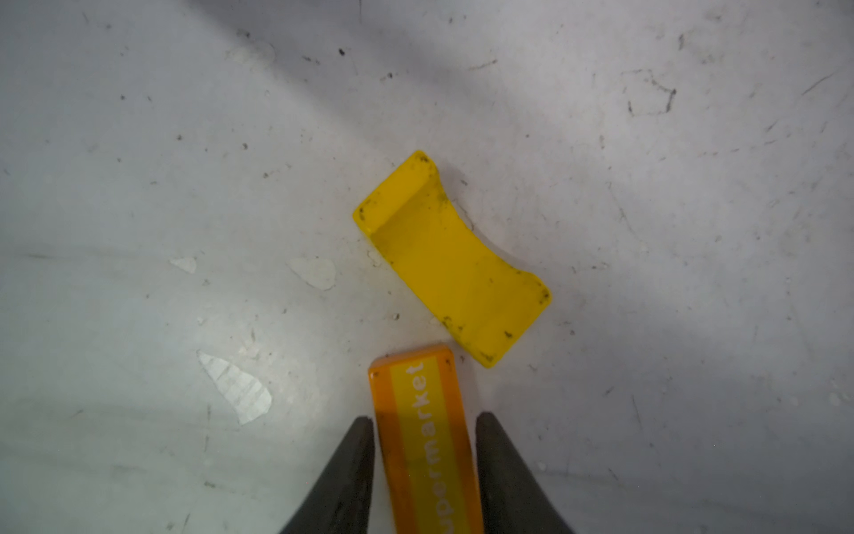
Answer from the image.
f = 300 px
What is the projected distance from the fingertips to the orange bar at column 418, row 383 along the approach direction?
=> 9 mm or so.
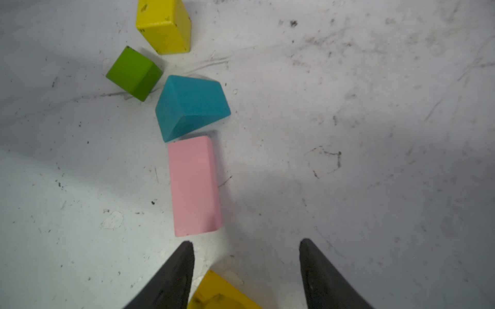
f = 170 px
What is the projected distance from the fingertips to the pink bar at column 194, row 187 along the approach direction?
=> 33 mm or so.
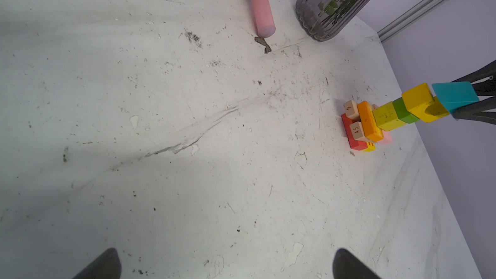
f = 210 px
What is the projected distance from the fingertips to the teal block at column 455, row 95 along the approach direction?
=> 199 mm or so.
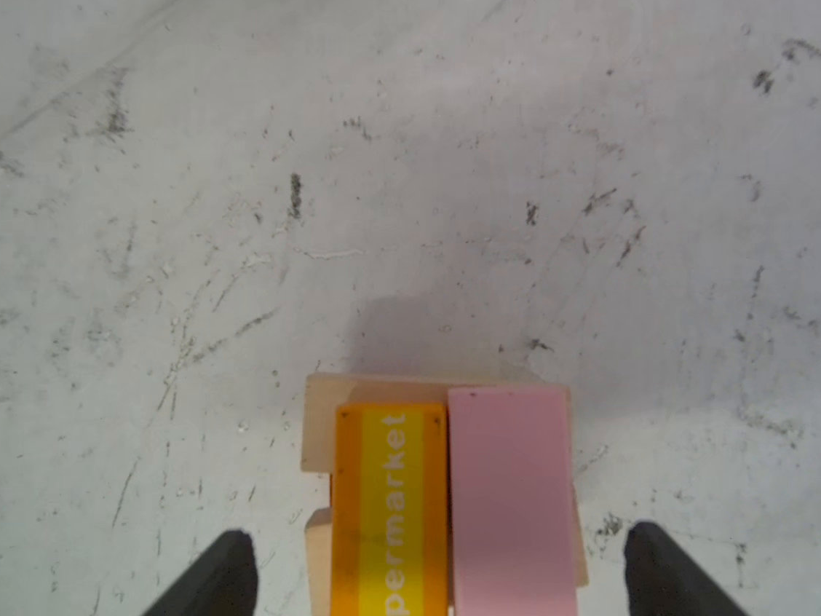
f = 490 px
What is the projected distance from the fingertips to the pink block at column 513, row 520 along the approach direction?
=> 21 mm or so.
